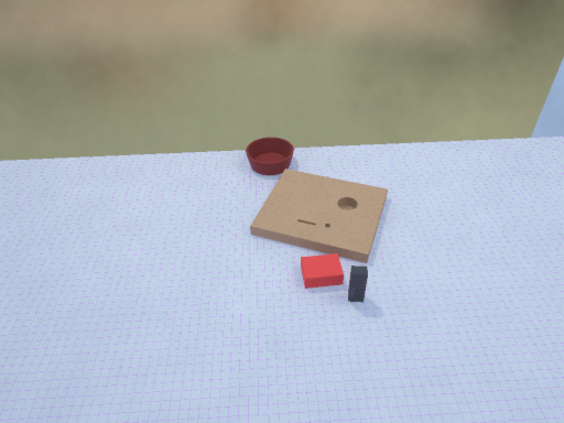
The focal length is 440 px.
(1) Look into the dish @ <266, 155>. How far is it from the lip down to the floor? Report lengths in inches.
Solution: roughly 1 inch
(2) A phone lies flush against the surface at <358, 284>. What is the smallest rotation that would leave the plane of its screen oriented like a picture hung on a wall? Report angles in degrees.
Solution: roughly 0°
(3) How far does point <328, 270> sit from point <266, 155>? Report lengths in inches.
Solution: roughly 12 inches
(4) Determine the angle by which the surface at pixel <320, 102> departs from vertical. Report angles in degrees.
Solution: roughly 0°
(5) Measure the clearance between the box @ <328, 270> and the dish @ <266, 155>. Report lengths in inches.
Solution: roughly 8 inches
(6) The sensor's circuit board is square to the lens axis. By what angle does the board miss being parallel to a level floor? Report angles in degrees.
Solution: roughly 49°
